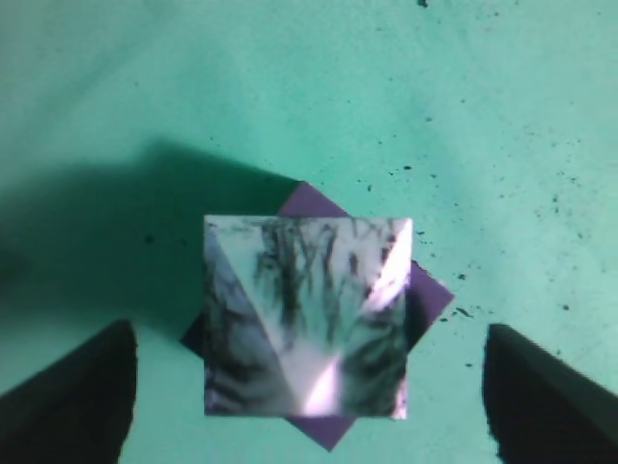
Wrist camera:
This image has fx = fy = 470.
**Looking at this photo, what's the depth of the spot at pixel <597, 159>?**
20.7 cm

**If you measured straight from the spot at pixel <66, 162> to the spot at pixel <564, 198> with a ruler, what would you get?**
21.7 cm

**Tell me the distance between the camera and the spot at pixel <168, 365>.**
21.1 cm

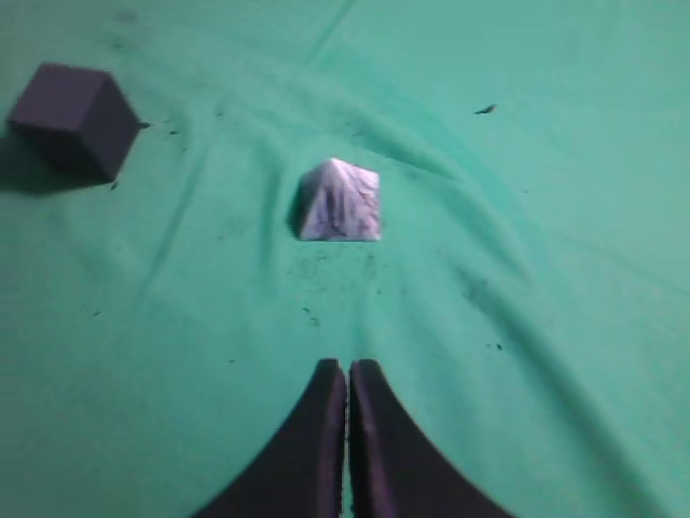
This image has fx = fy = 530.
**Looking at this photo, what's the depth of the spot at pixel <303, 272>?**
37.1 cm

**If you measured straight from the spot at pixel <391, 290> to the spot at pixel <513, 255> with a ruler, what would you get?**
8.9 cm

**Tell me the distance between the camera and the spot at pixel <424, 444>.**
8.2 cm

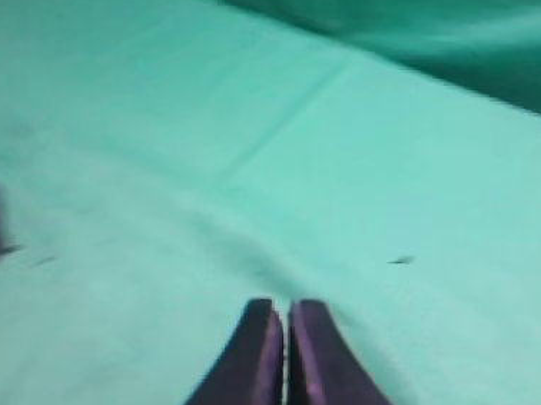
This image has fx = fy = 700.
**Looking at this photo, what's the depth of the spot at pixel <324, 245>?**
52.9 cm

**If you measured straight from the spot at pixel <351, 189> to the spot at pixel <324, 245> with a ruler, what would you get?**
7.1 cm

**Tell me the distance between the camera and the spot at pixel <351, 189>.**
58.0 cm

